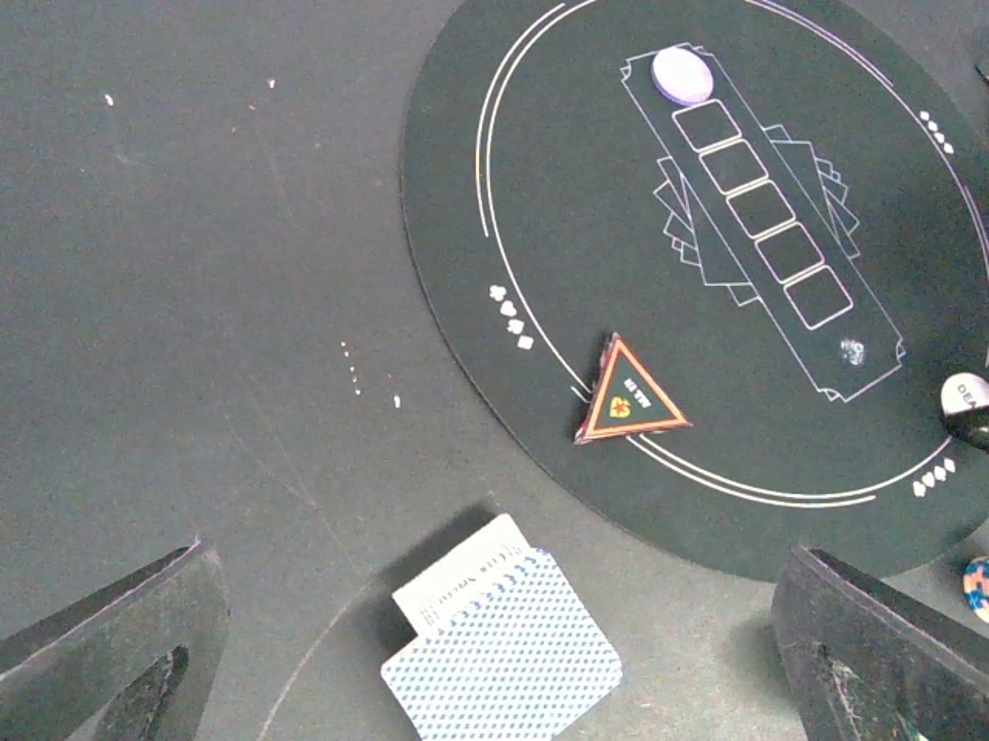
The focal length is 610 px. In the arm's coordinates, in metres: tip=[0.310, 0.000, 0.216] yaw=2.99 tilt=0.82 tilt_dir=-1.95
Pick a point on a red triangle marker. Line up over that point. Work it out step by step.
Red triangle marker: at (626, 397)
Spot straight below the gripper: (401, 587)
Gap right in the picture ≈ 0.117 m
Gap up in the picture ≈ 0.101 m
Picture right, in the arm's axes = (cos(yaw), sin(yaw)) = (cos(2.99), sin(2.99)) = (-0.989, 0.151)
Picture up, in the arm's axes = (-sin(yaw), cos(yaw)) = (-0.151, -0.989)
Move = gap right * picture right + gap up * picture up = 0.117 * (-0.989, 0.151) + 0.101 * (-0.151, -0.989) = (-0.131, -0.082) m
Target = tip + move = (0.310, 0.000) + (-0.131, -0.082) = (0.179, -0.082) m
Length of the move = sqrt((-0.131)^2 + (-0.082)^2) = 0.155 m
Already lined up (within 0.02 m)? 0.155 >= 0.02, so no
